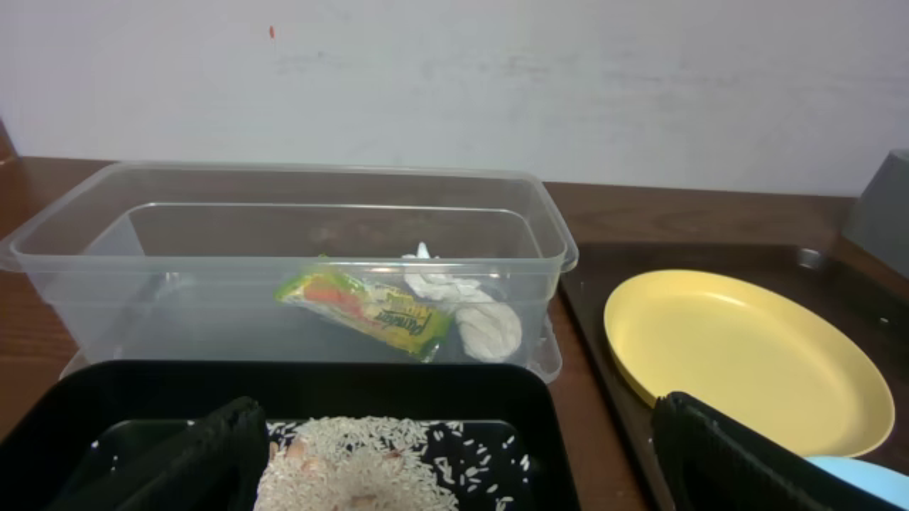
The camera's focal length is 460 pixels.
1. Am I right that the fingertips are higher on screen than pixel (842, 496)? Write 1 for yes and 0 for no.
1
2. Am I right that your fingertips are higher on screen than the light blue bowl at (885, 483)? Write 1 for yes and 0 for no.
1
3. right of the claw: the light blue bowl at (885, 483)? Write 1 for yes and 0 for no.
1
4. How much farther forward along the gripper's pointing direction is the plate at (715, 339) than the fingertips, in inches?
~8.8 inches
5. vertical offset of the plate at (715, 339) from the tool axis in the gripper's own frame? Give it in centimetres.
14.4 centimetres down
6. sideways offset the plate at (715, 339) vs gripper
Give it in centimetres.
20.1 centimetres to the right
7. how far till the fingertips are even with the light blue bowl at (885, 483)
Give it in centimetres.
~7.8 centimetres
